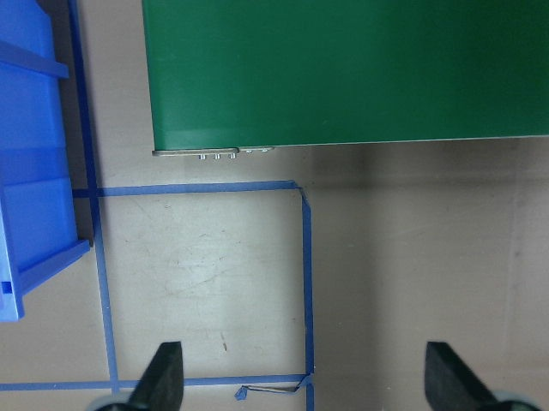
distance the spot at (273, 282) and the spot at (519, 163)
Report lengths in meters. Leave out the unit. 0.309
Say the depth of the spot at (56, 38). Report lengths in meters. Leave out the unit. 0.419
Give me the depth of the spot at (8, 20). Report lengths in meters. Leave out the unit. 0.342
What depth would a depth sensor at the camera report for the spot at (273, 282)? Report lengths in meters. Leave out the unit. 0.467
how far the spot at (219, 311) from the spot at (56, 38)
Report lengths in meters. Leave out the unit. 0.349
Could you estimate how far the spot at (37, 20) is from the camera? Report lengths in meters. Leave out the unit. 0.386
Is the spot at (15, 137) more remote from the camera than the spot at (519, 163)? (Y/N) N
